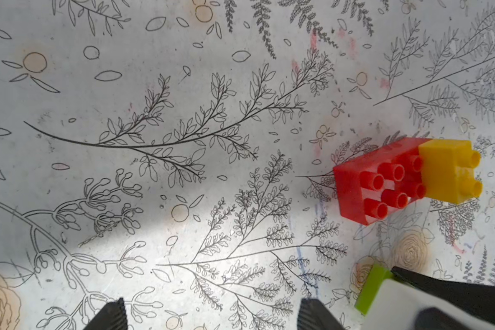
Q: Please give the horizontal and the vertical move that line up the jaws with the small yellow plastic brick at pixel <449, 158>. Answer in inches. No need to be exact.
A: 5 right / 1 up
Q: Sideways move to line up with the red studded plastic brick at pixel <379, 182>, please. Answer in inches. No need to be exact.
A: 4 right
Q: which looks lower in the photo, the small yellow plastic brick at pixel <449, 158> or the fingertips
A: the fingertips
